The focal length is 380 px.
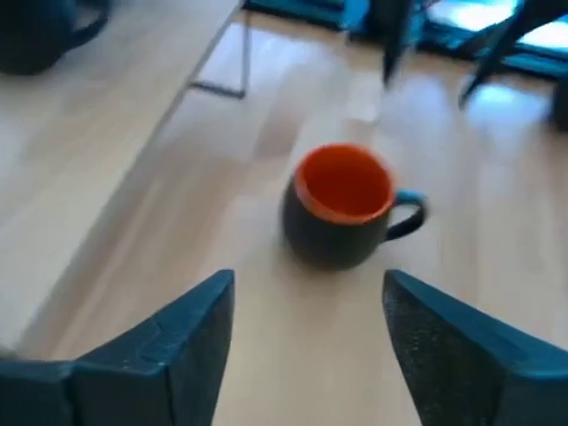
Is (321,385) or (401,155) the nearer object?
(321,385)

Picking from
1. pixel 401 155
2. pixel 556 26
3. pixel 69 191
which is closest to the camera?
pixel 69 191

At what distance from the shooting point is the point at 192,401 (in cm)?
6.8

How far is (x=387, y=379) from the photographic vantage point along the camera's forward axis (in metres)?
0.350

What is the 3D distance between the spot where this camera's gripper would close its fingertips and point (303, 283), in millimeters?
288

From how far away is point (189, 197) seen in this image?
0.437 m

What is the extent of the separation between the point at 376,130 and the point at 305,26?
0.250 meters

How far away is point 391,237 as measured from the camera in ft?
1.327

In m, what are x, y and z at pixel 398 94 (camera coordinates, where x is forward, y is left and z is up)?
(0.573, -0.169, 0.176)

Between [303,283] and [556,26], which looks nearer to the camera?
[303,283]

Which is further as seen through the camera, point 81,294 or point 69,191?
point 81,294

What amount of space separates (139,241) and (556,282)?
0.455 metres

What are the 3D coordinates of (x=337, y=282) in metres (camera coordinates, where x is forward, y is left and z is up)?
(0.398, -0.055, -0.072)

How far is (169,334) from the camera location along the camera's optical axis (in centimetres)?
6.6

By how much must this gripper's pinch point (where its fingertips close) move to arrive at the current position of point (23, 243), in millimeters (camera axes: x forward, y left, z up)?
(120, 168, 1)

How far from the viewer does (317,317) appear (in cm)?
37.5

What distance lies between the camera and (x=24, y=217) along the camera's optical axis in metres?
0.239

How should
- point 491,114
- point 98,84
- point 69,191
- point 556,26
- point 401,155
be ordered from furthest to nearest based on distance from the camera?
point 556,26 → point 491,114 → point 401,155 → point 98,84 → point 69,191

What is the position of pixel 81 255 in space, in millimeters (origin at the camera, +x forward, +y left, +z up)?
(234, 127, -26)

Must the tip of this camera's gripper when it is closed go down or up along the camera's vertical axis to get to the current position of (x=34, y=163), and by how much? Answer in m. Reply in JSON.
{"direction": "up", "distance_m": 0.055}

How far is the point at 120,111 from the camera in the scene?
297 mm

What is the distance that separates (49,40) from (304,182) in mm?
233

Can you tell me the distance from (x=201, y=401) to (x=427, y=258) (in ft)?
1.282

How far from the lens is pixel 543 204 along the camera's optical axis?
485mm

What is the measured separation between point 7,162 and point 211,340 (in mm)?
262

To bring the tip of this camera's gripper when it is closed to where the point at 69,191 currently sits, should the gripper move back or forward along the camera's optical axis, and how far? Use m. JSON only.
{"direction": "forward", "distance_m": 0.144}

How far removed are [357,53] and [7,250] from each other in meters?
0.558
